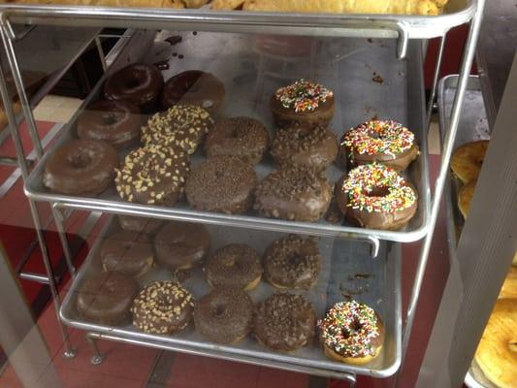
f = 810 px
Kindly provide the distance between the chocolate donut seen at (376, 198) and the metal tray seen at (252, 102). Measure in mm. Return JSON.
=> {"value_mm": 236}
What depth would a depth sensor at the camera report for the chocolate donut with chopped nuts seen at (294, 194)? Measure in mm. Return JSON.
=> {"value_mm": 930}
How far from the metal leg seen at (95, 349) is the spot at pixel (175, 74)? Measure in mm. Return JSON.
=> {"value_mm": 395}
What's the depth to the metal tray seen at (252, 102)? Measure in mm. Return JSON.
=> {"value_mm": 1058}
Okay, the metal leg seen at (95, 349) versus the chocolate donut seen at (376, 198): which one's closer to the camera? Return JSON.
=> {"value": "chocolate donut"}
